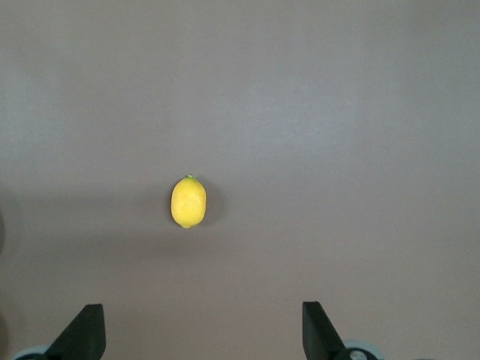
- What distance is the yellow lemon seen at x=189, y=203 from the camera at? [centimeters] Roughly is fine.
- Maybe 58 centimeters.
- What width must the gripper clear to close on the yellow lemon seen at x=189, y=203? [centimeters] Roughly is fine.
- roughly 6 centimeters
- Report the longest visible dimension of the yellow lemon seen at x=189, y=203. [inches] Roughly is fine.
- 4 inches end to end.
